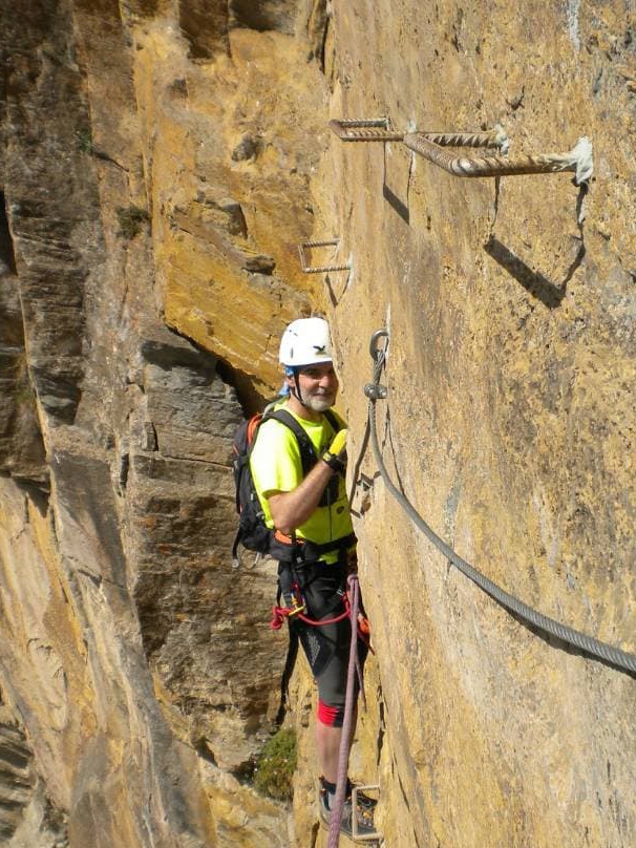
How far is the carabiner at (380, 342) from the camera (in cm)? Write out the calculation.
Edge pixels: (384, 327), (384, 362)
Real size: about 14.2 cm
Size in pixels = 362 - 327 = 35 px
Focal length: about 800 px
Depth = focal length * real size / size in pixels = 800 * 14.2 / 35 = 324.6 cm
